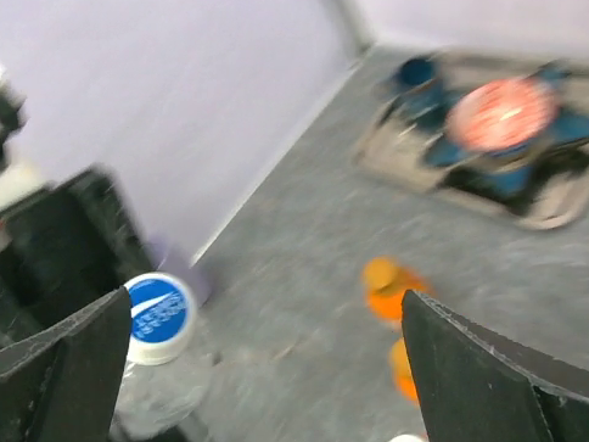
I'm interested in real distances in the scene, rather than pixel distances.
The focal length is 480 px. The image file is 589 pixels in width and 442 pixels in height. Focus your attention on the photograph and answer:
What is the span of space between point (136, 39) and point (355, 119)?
1.256 ft

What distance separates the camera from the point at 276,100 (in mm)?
920

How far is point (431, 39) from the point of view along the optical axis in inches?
33.52

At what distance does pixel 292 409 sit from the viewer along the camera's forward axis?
1.980 ft

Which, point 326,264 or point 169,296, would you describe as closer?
point 169,296

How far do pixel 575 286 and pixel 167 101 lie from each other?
24.95 inches

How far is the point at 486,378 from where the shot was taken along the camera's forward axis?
9.3 cm

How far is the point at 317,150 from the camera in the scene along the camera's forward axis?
33.54 inches

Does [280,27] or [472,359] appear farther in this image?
[280,27]

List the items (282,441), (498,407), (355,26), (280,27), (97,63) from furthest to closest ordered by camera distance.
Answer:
(355,26)
(280,27)
(97,63)
(282,441)
(498,407)

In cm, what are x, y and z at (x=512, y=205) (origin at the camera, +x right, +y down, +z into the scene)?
(27.3, -2.0, 60.8)

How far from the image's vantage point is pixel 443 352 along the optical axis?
0.12 metres

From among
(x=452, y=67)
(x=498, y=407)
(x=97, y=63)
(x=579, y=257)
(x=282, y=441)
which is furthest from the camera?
(x=452, y=67)

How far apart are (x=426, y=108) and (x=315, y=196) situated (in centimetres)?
21.9

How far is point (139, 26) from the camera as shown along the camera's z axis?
0.71m

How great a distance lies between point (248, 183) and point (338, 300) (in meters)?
0.36

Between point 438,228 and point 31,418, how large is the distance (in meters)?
0.61

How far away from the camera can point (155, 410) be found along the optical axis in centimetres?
20.7

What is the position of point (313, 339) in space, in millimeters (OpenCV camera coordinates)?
(25, 161, 648)

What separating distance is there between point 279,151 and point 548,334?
0.56 m

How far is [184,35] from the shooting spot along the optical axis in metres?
0.76

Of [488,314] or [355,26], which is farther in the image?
[355,26]

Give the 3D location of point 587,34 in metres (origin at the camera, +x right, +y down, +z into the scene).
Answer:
(0.383, -0.244, 0.643)
